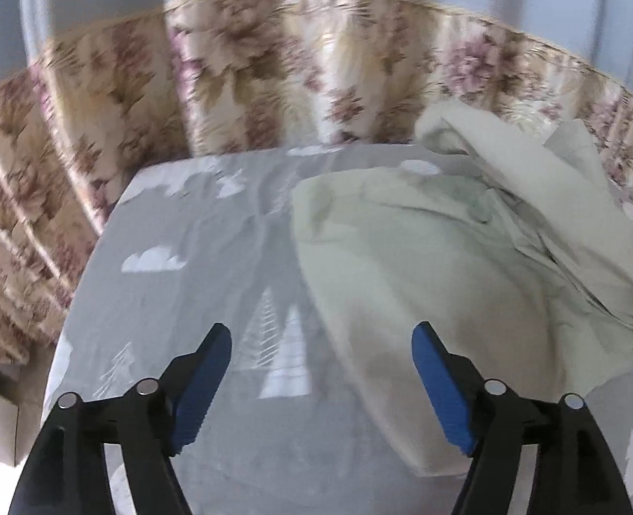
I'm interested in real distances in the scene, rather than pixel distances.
**Find the distance between pixel [430, 421] and pixel [329, 339].**
100 millimeters

**How far does pixel [144, 326] lie from the point of view of this shot?**
230 millimeters

**How far back from pixel [430, 421] is pixel [491, 318] along the optical axis?**
30 millimeters

